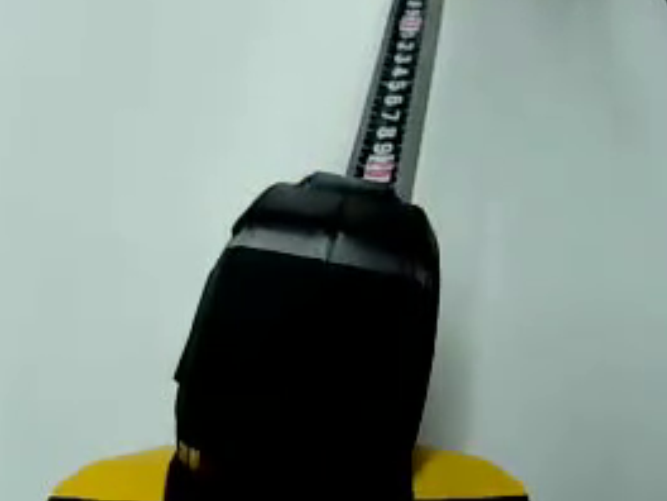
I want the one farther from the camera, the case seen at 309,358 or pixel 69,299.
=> pixel 69,299
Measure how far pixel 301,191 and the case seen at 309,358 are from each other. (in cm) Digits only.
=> 3.4
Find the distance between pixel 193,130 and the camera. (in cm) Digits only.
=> 22.5
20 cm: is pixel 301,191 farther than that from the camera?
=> No
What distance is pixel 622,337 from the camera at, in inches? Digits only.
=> 6.9
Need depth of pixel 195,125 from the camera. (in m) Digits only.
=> 0.227
